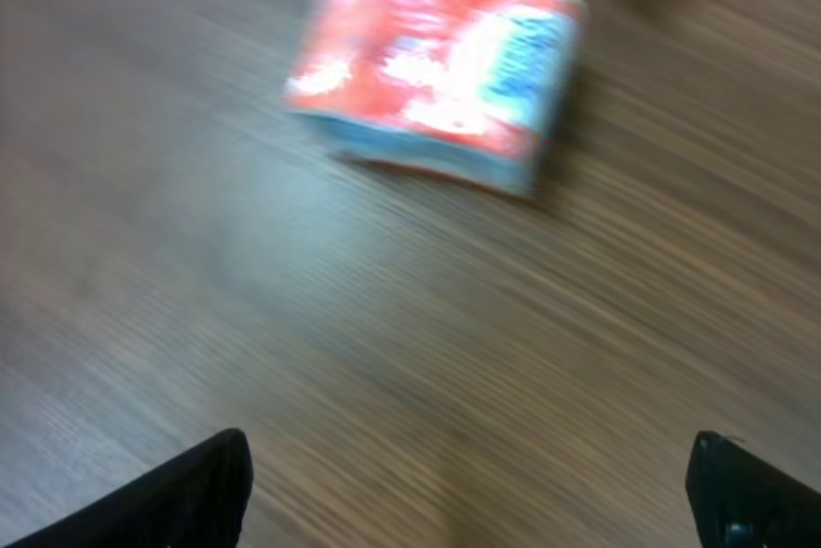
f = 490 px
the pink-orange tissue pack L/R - Left.
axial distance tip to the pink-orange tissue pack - 7.7 centimetres.
